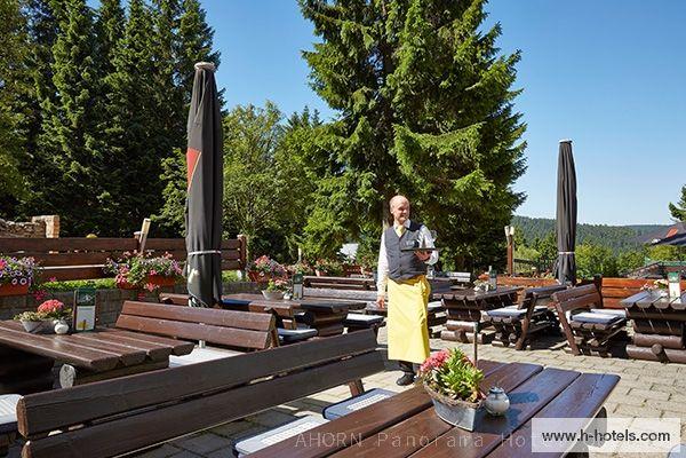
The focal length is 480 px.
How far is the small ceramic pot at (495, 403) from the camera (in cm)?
212.3
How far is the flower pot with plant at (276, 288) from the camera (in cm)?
606.4
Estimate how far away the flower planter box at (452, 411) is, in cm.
201.6
